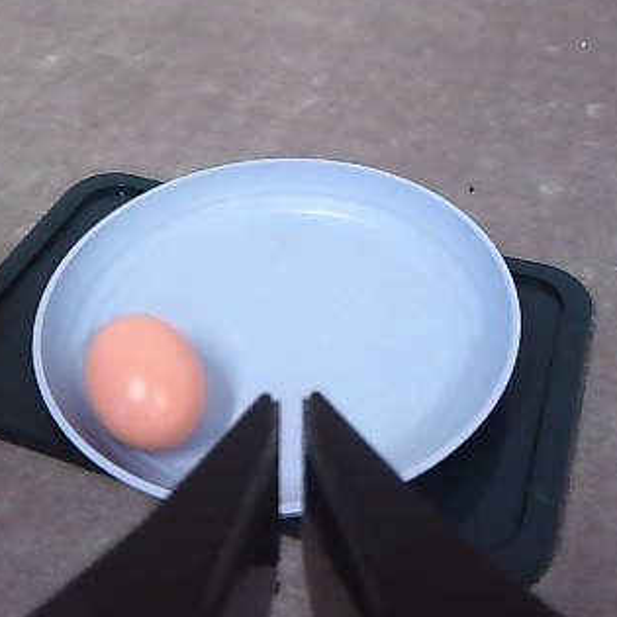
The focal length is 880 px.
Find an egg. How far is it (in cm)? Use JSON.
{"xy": [142, 367], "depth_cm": 32.7}
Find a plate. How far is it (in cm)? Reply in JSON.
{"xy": [324, 277], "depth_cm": 40.8}
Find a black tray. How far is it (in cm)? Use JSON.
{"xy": [498, 484], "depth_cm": 33.0}
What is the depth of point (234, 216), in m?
0.434
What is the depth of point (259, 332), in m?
0.387
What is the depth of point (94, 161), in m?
0.502
